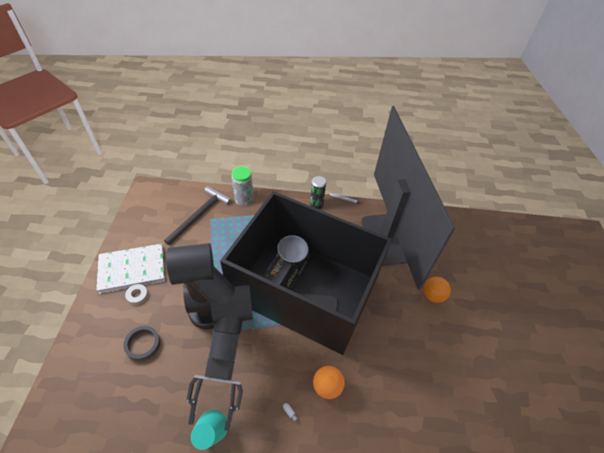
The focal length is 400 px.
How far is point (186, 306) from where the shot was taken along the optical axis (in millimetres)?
1104

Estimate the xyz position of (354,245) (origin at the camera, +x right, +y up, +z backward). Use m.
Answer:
(0.166, -0.061, -1.259)

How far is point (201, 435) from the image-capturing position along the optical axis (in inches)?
35.82

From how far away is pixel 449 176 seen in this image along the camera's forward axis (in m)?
2.756

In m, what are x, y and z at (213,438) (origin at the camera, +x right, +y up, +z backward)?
(-0.202, -0.483, -0.908)

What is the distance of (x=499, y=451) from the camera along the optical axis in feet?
3.402

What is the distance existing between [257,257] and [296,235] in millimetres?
154

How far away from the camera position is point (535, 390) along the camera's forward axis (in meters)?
1.138

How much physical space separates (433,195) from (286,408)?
2.271 feet

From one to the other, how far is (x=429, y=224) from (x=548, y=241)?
667 mm

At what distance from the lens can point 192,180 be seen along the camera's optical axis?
8.590 feet

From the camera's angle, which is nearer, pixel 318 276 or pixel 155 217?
pixel 318 276

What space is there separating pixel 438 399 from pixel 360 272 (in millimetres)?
442

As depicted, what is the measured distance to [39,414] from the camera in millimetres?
1039

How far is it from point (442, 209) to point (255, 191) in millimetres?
765

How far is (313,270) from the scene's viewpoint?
52.93 inches

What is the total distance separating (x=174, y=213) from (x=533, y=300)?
50.44 inches

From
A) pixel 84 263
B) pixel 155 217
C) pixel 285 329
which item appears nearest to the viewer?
pixel 285 329

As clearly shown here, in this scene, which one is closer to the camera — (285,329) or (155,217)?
(285,329)

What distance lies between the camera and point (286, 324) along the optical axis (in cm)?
119.9

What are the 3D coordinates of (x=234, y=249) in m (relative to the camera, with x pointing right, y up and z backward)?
(-0.192, -0.066, -1.134)

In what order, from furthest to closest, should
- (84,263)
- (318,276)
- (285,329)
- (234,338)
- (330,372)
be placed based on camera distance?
1. (84,263)
2. (318,276)
3. (285,329)
4. (330,372)
5. (234,338)

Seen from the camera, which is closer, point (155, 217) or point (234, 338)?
point (234, 338)
